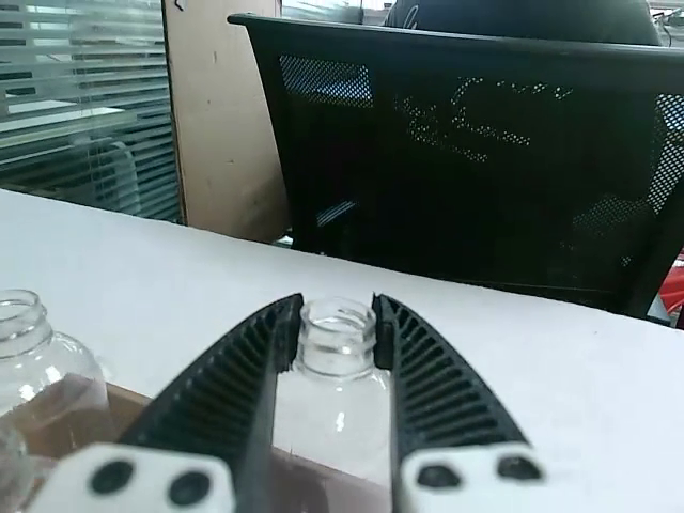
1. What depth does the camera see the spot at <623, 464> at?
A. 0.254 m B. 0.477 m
A
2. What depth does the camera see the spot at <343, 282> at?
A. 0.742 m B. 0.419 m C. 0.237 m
B
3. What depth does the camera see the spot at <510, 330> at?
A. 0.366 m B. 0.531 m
A
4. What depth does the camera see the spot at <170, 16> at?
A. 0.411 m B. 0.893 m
B
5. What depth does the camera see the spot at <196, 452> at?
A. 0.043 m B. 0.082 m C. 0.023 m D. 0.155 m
B
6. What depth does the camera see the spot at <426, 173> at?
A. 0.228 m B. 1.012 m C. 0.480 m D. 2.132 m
C
